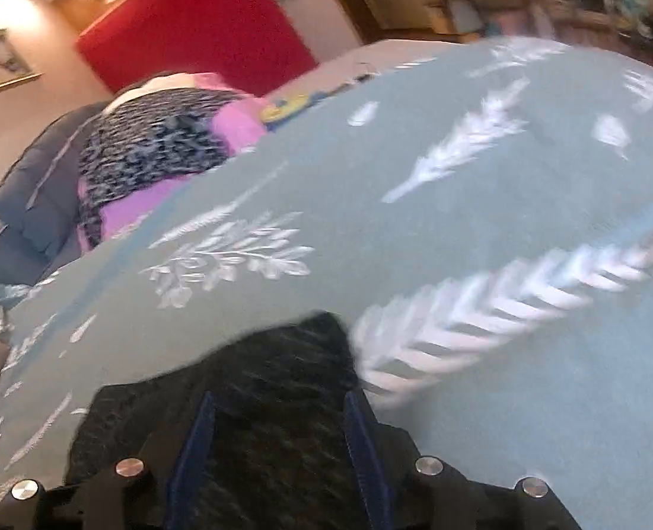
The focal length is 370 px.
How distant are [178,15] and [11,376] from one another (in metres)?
3.186

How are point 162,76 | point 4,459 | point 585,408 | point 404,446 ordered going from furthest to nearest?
point 162,76
point 4,459
point 585,408
point 404,446

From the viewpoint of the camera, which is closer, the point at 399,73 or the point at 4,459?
the point at 4,459

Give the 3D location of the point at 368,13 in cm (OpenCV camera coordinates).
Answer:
(69.5, -351.0, 420.7)

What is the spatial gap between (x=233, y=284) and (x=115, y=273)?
0.370m

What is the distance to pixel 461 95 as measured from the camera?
0.489 metres

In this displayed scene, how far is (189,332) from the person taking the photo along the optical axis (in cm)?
37.5

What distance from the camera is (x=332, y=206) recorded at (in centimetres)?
42.7

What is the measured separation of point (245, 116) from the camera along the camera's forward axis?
1.084 m

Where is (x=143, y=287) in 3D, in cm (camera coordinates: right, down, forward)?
(-28.6, 3.1, 52.2)

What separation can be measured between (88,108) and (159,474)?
268.6 centimetres

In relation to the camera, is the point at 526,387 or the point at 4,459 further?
the point at 4,459

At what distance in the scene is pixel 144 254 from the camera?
623mm

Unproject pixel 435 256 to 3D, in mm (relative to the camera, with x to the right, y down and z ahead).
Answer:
(90, -8, 293)

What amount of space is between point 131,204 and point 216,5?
258.5 cm

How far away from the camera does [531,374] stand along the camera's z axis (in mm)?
181

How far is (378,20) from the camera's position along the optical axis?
4328 millimetres

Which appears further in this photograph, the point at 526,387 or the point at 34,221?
the point at 34,221

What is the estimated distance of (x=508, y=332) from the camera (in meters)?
0.210

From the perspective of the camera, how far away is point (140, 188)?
102.7 cm

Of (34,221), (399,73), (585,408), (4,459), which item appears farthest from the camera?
(34,221)

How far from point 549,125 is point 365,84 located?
0.396 m

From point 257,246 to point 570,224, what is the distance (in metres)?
0.345
